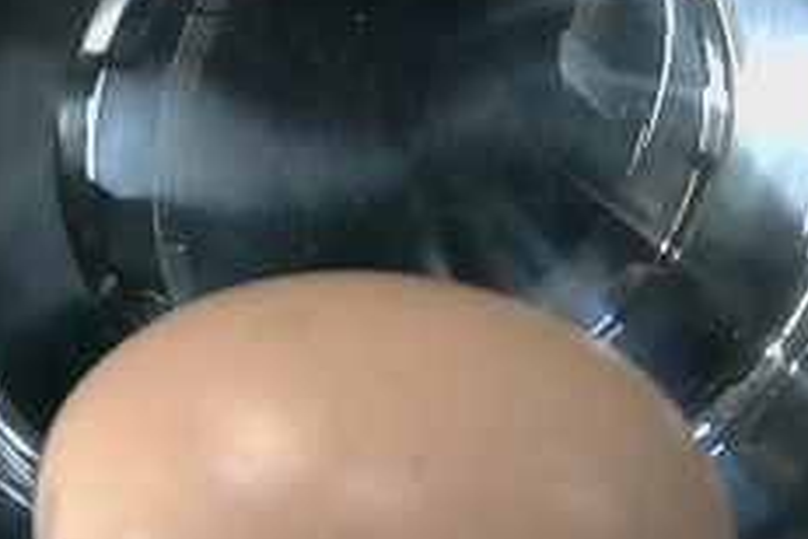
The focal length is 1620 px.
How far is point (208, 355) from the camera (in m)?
0.145
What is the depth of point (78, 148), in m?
0.294
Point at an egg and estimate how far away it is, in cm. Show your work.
Pixel: (386, 533)
Opposite edges: (33, 532), (732, 532)
Size in pixels = 732 - 33 = 699 px
Physical size ≈ 6.2 cm
Depth = focal length · physical size / size in pixels = 1620 · 6.2 / 699 = 14.4 cm
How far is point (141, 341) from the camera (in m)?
0.153
